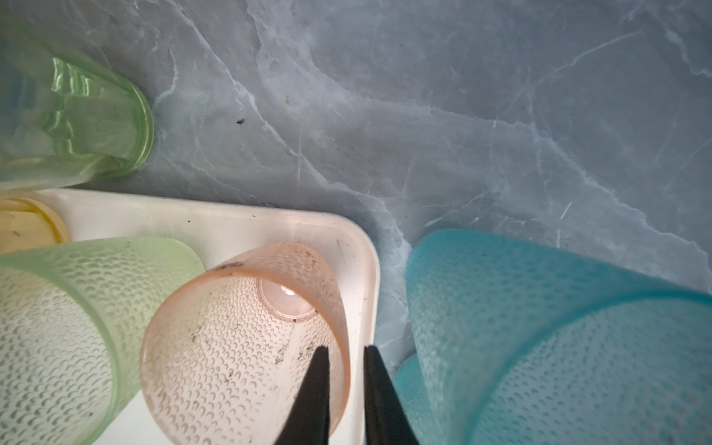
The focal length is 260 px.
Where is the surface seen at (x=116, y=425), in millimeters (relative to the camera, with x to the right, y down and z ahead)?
(-170, 134, 184)

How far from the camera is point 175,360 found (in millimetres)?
99

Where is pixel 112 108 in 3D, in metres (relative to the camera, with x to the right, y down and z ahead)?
(-0.123, -0.054, 0.125)

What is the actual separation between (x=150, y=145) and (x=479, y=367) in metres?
0.20

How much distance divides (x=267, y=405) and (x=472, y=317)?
0.10 meters

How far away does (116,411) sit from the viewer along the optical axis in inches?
3.68

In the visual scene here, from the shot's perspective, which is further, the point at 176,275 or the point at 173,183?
the point at 173,183

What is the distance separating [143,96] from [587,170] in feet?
0.91

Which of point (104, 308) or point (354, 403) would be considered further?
point (354, 403)

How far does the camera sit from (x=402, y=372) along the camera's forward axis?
0.18m

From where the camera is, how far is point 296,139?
15.7 centimetres

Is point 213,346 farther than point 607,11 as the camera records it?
No

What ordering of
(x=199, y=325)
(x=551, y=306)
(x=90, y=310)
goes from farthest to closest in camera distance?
(x=199, y=325), (x=90, y=310), (x=551, y=306)

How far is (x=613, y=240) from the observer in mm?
173

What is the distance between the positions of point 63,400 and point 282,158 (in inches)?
5.15

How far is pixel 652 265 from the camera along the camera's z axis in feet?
0.58

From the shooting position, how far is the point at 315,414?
67 mm

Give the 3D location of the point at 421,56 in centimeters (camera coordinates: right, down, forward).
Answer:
(3.9, -9.3, 15.1)

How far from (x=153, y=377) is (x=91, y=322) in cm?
2.7

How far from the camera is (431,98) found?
15.5 cm

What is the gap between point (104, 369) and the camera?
8.9cm

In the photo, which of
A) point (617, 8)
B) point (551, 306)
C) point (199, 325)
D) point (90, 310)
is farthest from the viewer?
point (617, 8)

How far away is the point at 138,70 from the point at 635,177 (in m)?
0.31
